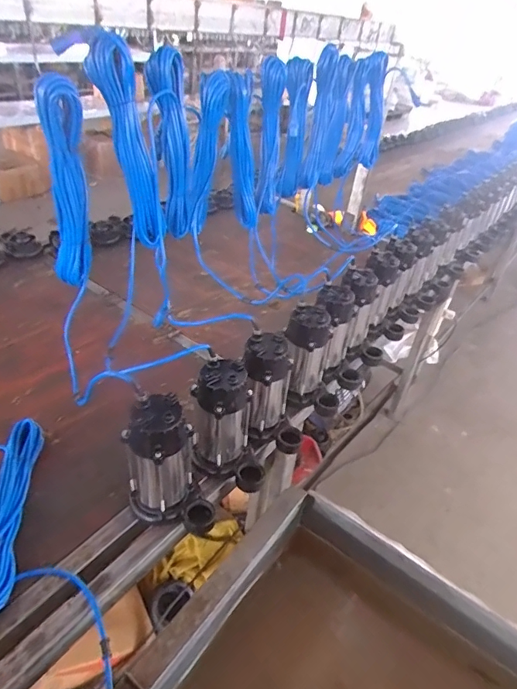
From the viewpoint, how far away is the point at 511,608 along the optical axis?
148.7 centimetres

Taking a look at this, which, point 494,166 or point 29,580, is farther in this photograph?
point 494,166

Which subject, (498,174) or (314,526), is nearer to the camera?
(314,526)

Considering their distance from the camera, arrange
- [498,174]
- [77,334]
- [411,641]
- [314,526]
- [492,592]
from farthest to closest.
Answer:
[498,174], [492,592], [77,334], [314,526], [411,641]

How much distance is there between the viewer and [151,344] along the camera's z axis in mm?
1254

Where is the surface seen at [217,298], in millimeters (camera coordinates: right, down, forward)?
(-132, -147, 1460)

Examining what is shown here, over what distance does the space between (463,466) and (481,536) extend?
32.2 cm

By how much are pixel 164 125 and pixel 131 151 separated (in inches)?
3.47

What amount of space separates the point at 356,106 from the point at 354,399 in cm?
117.3

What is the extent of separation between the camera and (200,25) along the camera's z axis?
0.926 meters

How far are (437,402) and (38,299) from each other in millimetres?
1834

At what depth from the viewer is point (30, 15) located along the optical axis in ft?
2.167

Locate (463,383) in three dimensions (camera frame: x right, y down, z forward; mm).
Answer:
(1098, 209, 2444)

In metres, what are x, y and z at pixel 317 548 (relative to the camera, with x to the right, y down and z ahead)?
(0.128, 0.441, 0.989)

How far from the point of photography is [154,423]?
0.695 metres

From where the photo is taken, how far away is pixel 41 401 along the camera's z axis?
1.031 m

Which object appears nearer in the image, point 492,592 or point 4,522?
point 4,522

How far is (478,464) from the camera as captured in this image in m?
1.960

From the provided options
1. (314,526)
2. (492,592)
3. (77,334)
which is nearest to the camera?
(314,526)

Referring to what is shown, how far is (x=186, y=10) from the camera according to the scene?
2.820 ft

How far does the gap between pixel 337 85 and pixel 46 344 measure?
3.349 ft

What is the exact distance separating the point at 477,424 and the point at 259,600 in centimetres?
158.9

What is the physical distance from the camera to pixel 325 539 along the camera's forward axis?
0.991 meters
